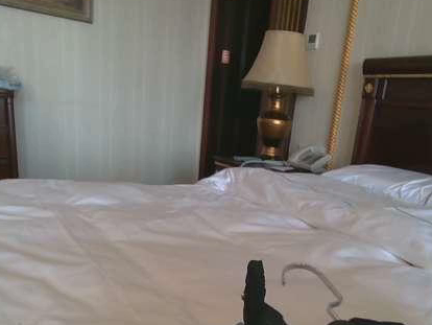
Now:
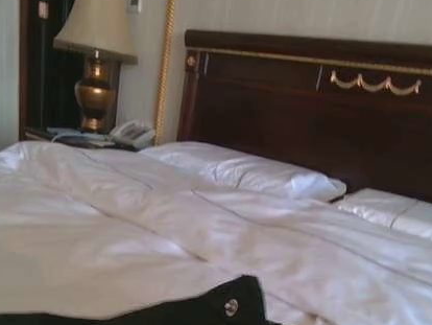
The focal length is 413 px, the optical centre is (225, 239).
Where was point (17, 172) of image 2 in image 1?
[228, 193]
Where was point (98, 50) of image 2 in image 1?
[279, 86]
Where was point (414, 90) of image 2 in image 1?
out of view
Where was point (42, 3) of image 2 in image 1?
[225, 51]
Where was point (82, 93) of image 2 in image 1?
[263, 125]
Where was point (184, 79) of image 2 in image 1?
[360, 106]
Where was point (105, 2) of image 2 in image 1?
[288, 43]
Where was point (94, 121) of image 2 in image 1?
[272, 149]
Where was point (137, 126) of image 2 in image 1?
[313, 152]
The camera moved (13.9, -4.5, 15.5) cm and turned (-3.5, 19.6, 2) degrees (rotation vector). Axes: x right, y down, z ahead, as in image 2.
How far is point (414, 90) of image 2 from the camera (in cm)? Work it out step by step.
Match in image 1: out of view, so can't triangulate
Depth by eye ~ 148.0 cm
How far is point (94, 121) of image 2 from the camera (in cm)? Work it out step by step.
Match in image 1: (272, 149)
Lens distortion: small
Corrected for the turn = (272, 149) rotated by (3.5, -19.6, -2) degrees = (125, 121)
Shift in x = 125 - 94 = 31 px
Pixels from centre = 125 - 225 = -100 px
Depth = (focal length * move right - pixels from centre * move ahead) / shift = (413 * 13.9 - (-100) * 15.5) / 31 = (5740.7 - (-1550)) / 31 = 7290.7 / 31 = 235.2 cm
